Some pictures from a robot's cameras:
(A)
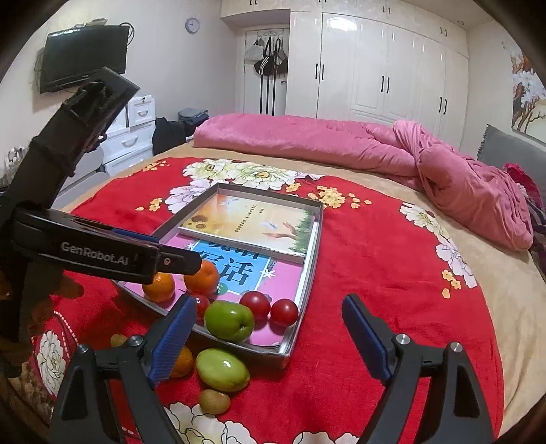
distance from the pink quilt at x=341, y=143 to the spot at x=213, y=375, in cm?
approx. 76 cm
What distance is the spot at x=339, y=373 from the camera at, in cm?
approx. 16 cm
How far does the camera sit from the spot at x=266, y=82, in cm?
approx. 264 cm
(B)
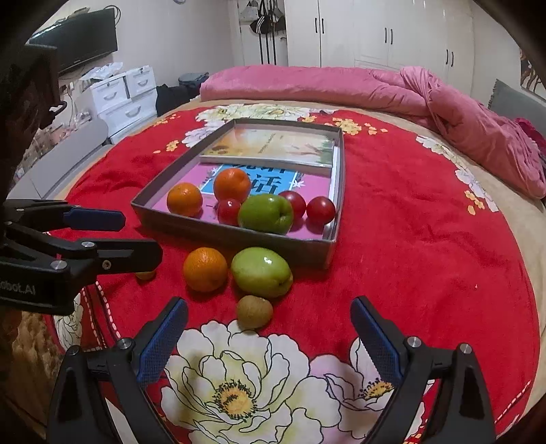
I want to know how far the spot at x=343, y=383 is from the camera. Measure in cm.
approx. 11 cm
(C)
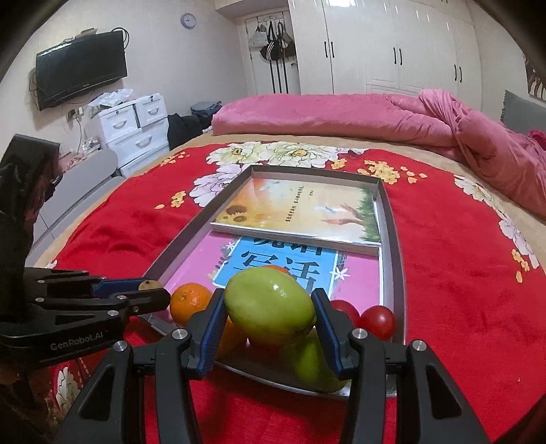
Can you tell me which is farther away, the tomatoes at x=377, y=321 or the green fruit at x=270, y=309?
the tomatoes
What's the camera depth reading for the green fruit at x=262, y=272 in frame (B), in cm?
approx. 15 cm
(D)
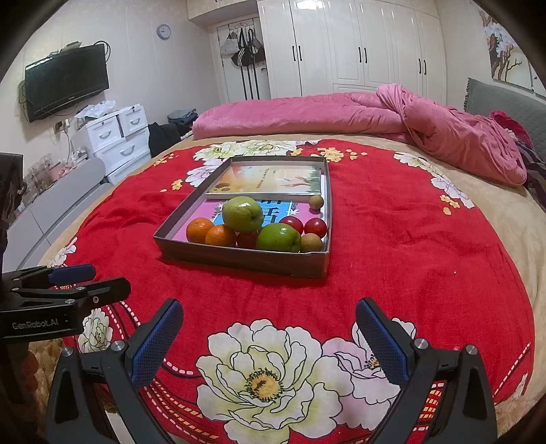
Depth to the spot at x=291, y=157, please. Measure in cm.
approx. 44 cm
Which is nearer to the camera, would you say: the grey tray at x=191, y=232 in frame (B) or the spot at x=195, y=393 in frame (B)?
the spot at x=195, y=393 in frame (B)
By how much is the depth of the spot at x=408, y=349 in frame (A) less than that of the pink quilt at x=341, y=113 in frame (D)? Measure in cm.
61 cm
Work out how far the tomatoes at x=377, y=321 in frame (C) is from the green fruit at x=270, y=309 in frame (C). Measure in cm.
approx. 9 cm
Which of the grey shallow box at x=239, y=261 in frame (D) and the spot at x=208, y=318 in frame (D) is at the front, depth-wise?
the spot at x=208, y=318 in frame (D)
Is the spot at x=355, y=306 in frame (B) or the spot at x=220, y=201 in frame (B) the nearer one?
the spot at x=355, y=306 in frame (B)
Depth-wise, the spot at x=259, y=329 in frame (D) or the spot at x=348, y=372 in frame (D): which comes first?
the spot at x=348, y=372 in frame (D)
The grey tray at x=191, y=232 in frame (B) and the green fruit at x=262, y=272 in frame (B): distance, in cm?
approx. 9 cm
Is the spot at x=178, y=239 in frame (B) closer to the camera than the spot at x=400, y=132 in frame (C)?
yep
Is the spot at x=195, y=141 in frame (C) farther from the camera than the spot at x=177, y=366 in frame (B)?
yep
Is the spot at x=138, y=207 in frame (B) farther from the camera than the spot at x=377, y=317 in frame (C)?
yep
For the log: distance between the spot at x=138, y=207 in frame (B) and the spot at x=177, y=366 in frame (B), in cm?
approx. 17 cm
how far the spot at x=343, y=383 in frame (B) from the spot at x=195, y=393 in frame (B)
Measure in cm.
approx. 10 cm
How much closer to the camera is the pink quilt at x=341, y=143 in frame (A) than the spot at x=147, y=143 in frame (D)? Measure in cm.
68 cm
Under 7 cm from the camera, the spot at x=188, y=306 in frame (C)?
nope
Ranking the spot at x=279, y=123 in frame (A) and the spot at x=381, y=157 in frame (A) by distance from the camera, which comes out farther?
the spot at x=279, y=123 in frame (A)
